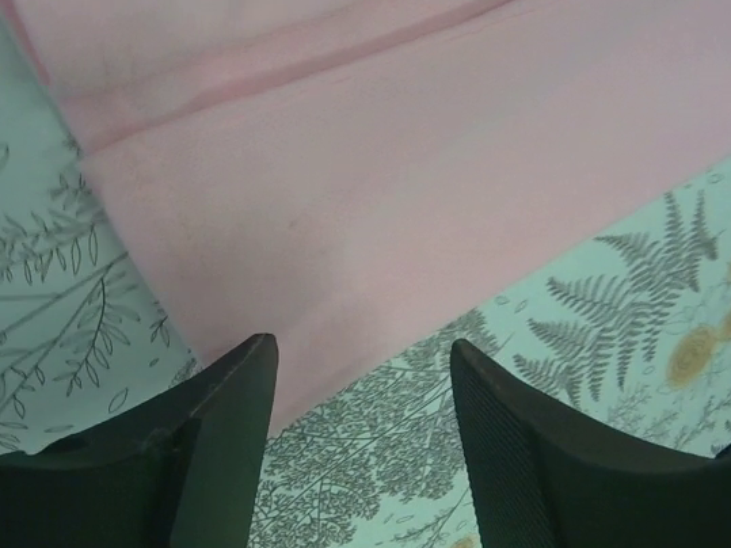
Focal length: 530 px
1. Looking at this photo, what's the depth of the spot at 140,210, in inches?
Approximately 5.8 inches.
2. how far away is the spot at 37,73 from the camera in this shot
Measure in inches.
5.0 inches.
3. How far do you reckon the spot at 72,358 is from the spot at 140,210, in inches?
About 1.9 inches, straight-line.
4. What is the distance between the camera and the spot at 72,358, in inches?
Depth: 6.0 inches.
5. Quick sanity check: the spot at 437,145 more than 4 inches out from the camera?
yep
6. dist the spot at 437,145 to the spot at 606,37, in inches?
Roughly 3.2 inches.
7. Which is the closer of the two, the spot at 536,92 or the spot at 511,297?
The spot at 536,92 is in front.
